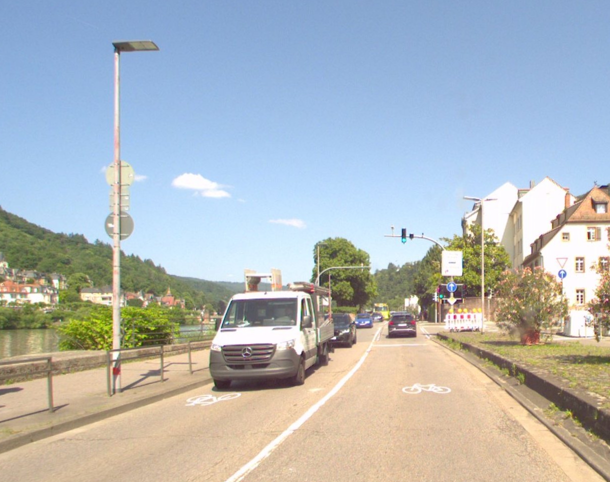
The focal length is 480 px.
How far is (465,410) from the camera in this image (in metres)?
7.02

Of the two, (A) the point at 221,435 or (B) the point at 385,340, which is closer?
(A) the point at 221,435

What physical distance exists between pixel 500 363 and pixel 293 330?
5.13 m

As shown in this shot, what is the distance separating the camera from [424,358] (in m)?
15.6

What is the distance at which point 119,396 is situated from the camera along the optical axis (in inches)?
400

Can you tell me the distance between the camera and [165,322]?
73.6 feet

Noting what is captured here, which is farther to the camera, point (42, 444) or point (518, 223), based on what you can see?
point (518, 223)

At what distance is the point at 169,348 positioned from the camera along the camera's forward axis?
63.4 ft

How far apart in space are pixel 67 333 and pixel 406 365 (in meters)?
13.6

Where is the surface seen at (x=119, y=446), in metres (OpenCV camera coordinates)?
(-2.24, 2.55, 6.51)

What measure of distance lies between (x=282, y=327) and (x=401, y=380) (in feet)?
9.99

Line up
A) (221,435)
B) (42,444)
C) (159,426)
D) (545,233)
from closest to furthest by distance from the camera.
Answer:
1. (221,435)
2. (42,444)
3. (159,426)
4. (545,233)

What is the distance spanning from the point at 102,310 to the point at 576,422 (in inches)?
801

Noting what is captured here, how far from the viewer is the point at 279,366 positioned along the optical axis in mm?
10897

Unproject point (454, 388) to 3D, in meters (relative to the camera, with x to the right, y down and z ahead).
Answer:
(3.03, 2.94, 9.29)

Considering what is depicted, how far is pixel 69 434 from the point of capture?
758cm

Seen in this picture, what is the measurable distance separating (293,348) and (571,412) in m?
6.62

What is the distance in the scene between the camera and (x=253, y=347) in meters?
10.9

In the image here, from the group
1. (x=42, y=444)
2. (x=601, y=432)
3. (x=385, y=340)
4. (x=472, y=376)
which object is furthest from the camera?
(x=385, y=340)

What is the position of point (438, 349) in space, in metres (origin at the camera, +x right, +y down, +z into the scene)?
(5.54, 4.37, 19.32)

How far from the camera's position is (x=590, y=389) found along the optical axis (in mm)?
5708

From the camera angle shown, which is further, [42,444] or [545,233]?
[545,233]

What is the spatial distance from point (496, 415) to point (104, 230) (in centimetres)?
864
